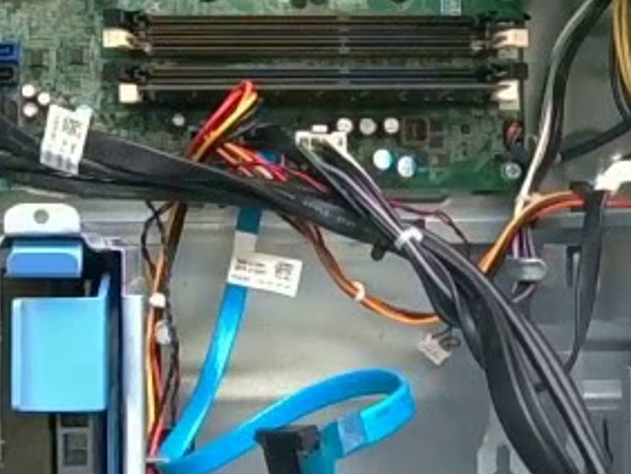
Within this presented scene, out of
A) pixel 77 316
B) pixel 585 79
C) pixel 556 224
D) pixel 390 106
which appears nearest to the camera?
pixel 77 316

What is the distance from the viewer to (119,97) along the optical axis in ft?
1.110

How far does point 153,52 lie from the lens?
1.086ft

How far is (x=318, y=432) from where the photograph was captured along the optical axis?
0.597 feet

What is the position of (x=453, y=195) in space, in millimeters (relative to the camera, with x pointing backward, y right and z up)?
(-367, 54, 17)

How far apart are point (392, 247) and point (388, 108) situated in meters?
0.079

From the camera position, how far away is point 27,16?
0.333m

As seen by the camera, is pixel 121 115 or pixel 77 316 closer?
pixel 77 316

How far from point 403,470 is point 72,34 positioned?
0.722 feet

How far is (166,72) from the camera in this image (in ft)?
1.088

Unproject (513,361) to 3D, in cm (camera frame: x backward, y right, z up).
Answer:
(-26.4, 5.6, -3.5)

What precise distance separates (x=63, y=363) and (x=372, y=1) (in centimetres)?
21.2

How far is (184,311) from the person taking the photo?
0.355m

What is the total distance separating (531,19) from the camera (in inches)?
14.70

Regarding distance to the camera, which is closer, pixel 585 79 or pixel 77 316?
pixel 77 316

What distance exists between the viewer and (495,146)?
361 millimetres

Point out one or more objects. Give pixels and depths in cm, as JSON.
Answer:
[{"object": "disk", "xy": [61, 354], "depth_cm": 20.0}]

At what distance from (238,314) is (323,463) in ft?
0.442
